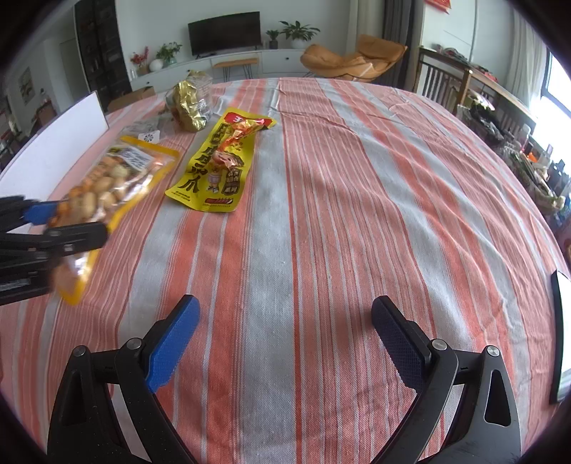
Looking at this photo, what's the depth of point column 253, row 402?
83 mm
What is the true 3D distance from point column 308, row 251 to point column 174, row 77?
3019 mm
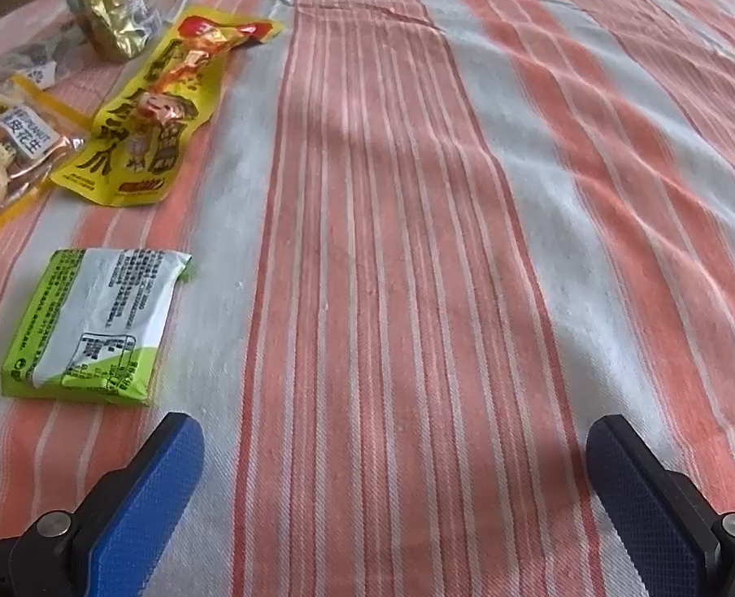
Looking at this photo, what's the depth of point column 300, row 592?
97 mm
What is the true 3D distance from point column 300, row 592 to point column 181, row 206?
137 mm
